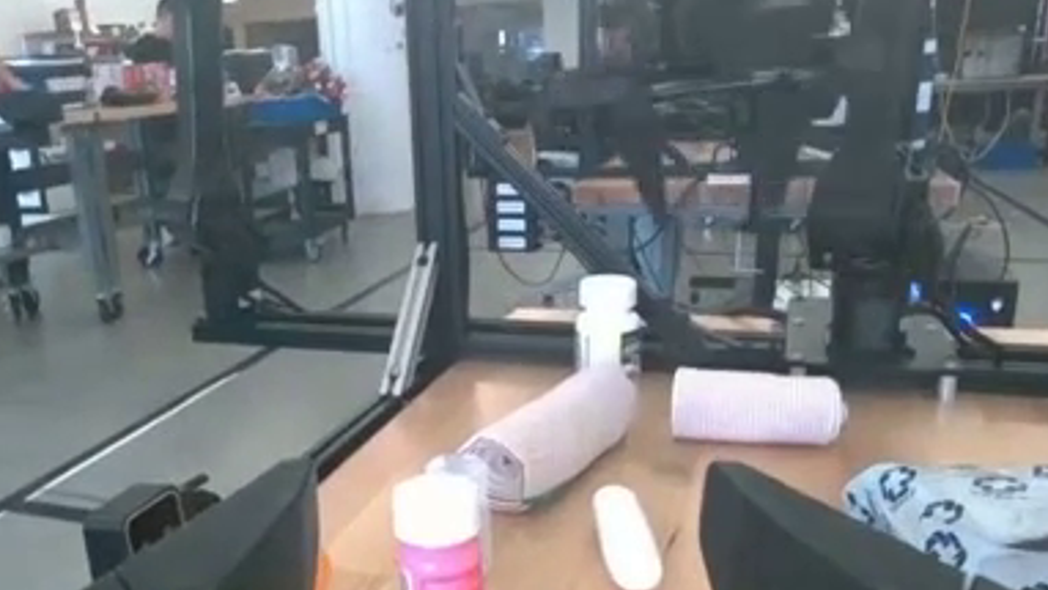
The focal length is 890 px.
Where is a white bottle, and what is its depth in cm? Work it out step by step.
Location: (607, 325)
Edges: (577, 321), (642, 326)
Apparent size = sqrt((642 - 577)^2 + (326 - 321)^2) = 65 px
Physical size: about 5.1 cm
Distance from the camera = focal length * physical size / apparent size = 890 * 5.1 / 65 = 69.8 cm
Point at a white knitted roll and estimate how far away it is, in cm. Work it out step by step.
Location: (558, 434)
Edges: (535, 401), (579, 473)
Apparent size = sqrt((579 - 535)^2 + (473 - 401)^2) = 84 px
Physical size: about 5.2 cm
Distance from the camera = focal length * physical size / apparent size = 890 * 5.2 / 84 = 55.1 cm
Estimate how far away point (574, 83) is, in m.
0.510
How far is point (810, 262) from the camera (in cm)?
70.8
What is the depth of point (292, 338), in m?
0.885
